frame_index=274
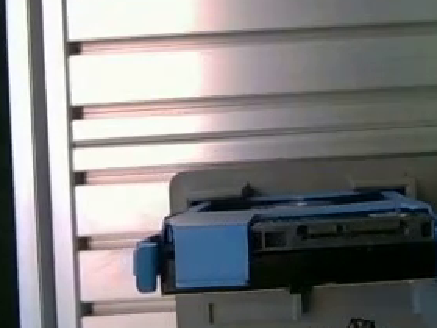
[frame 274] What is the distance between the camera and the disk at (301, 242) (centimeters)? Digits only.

22.2

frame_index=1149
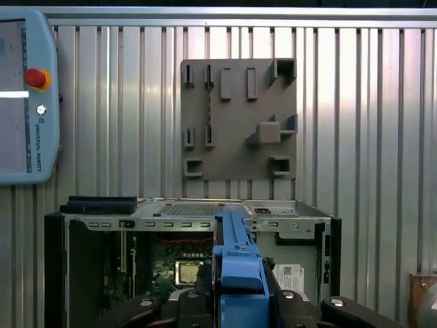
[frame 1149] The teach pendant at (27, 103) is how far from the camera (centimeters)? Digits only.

45.3

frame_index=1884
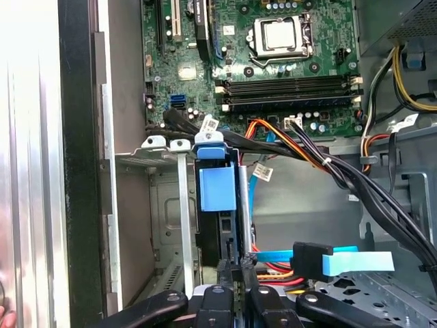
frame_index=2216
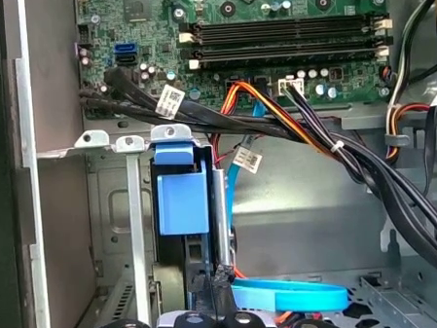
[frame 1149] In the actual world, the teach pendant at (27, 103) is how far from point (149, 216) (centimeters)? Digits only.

31.9

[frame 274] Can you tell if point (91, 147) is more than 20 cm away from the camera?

yes

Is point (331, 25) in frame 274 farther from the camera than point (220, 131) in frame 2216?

yes

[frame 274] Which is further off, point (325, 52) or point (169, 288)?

point (325, 52)

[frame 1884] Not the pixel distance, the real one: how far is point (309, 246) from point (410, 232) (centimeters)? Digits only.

13.6

